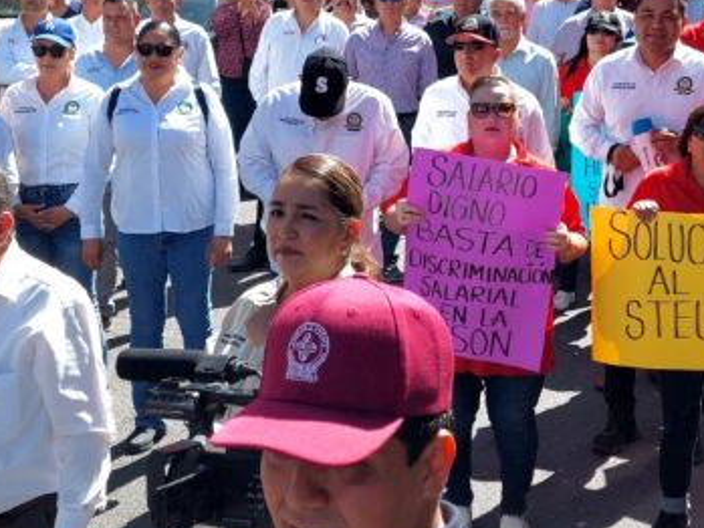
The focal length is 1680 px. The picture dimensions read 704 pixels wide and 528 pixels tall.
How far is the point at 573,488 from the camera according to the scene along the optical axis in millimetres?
7339

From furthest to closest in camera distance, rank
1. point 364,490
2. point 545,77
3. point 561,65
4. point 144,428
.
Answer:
point 561,65 → point 545,77 → point 144,428 → point 364,490

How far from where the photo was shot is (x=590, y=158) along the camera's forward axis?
8.67 meters

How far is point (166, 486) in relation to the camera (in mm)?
2927

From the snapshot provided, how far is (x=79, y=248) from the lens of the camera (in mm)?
8262

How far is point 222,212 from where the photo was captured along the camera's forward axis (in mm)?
7629

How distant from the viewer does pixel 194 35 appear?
11.1m

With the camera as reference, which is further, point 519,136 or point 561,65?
point 561,65

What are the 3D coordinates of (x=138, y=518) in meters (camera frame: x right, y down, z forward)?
(-0.88, 1.05, 6.90)

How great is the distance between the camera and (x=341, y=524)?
2.22 m

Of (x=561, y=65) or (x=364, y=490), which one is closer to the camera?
(x=364, y=490)

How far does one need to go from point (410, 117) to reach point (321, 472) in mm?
9043

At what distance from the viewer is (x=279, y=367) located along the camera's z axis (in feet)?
7.34

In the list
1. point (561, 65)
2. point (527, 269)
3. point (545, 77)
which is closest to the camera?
point (527, 269)

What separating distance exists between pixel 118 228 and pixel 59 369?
138 inches

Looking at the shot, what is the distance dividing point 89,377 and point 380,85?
279 inches

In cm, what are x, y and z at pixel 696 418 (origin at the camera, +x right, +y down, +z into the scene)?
(134, 60, 654)

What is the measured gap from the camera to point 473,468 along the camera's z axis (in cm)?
763

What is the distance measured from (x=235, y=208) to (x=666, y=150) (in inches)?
78.7

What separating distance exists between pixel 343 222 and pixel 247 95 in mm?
8448

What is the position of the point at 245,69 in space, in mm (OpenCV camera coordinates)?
(-818, -1487, 12844)

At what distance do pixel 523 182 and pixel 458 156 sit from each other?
0.95ft

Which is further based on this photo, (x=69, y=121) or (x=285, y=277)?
(x=69, y=121)
